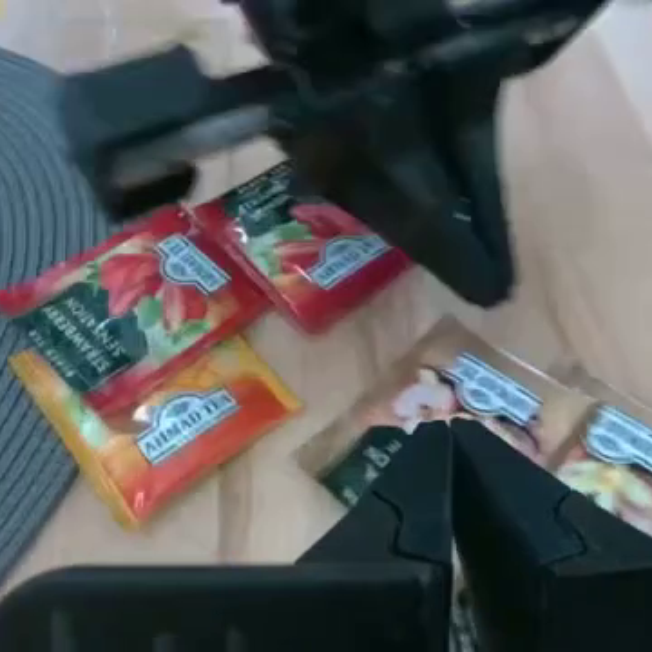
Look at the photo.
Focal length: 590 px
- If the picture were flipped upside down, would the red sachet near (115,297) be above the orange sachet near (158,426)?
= no
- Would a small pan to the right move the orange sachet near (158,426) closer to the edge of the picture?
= yes
